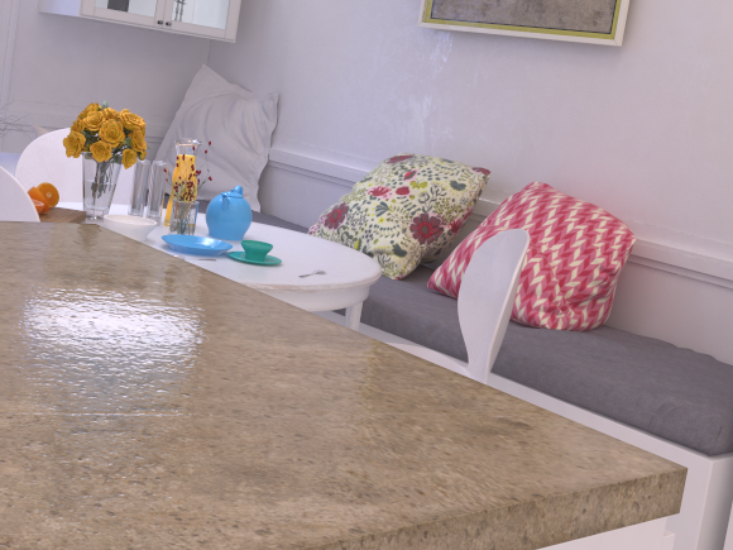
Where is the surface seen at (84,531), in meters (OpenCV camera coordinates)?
(-0.18, 0.16, 0.73)

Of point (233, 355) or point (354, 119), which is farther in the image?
point (354, 119)

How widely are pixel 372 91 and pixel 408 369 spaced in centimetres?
355

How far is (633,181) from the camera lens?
3761mm

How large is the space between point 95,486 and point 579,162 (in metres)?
3.30

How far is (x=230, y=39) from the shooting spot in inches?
205

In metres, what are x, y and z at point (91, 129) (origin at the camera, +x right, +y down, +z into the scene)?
(-0.78, -0.41, 3.16)

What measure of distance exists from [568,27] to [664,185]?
0.66m

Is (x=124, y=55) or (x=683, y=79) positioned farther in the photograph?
(x=124, y=55)

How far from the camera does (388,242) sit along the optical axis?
3941mm

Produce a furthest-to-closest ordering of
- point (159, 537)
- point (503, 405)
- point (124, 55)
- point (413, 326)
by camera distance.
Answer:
point (124, 55)
point (413, 326)
point (503, 405)
point (159, 537)

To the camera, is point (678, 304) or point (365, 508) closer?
point (365, 508)

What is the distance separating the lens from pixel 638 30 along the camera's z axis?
12.3 feet

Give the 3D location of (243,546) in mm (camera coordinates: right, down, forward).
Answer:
(-81, 177, 748)

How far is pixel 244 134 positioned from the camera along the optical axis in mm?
5213

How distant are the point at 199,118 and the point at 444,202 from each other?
175cm

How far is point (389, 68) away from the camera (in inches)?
182

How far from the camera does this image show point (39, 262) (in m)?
1.53

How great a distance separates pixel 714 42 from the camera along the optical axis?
353cm

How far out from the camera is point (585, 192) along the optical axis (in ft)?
12.8

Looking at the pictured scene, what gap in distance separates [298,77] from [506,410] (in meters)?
4.06

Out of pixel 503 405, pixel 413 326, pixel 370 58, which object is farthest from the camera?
pixel 370 58

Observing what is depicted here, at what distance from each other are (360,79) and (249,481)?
4.02m
